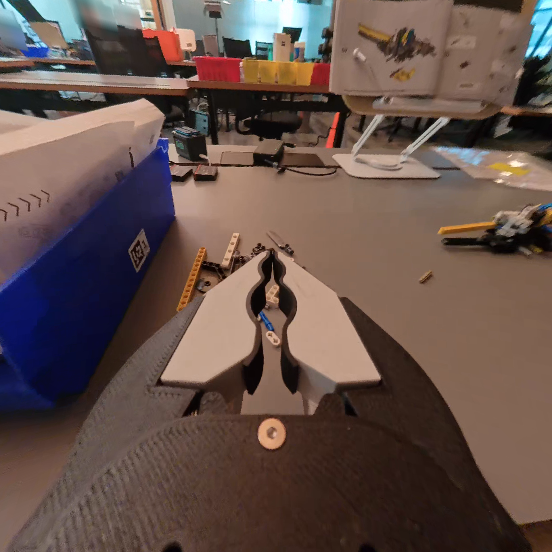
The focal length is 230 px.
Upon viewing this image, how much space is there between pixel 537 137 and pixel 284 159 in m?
6.142

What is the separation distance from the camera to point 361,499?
1.63 inches

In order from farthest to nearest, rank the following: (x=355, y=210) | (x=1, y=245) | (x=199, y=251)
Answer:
(x=355, y=210) → (x=199, y=251) → (x=1, y=245)

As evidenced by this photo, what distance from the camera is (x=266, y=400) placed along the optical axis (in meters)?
0.171

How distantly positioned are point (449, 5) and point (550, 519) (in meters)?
0.624

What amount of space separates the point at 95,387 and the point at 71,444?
0.036 metres

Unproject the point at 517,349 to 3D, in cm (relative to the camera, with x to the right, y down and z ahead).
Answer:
(22.3, 6.8, 21.4)

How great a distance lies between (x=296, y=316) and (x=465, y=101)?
0.587 meters

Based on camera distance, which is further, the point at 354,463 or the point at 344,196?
the point at 344,196

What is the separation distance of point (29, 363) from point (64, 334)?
26mm

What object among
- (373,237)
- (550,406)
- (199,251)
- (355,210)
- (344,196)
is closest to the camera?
(550,406)

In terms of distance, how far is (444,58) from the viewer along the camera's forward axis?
394mm

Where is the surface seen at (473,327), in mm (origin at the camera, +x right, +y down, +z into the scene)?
(195, 51, 229)

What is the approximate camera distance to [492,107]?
45.1 cm

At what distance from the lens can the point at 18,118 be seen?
160 mm

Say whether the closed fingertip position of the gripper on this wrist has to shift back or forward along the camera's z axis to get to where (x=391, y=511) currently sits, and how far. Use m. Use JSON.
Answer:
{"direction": "back", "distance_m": 0.112}

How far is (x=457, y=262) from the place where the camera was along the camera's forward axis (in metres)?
0.306

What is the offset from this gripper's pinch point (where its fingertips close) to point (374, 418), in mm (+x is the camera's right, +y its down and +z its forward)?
(24, 49, -96)

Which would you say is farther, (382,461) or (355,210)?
(355,210)

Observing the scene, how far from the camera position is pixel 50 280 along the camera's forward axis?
0.128 m

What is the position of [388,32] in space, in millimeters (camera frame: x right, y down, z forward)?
(181, -392, 373)

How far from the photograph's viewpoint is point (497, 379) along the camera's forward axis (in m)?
0.191

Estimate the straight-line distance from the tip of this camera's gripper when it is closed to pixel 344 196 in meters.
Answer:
0.345

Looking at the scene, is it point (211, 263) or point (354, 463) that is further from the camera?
point (211, 263)

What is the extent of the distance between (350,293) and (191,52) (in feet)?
15.860

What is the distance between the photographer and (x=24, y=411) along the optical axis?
157mm

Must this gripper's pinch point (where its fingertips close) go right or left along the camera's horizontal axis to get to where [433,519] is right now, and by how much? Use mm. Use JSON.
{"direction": "right", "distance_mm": 27}
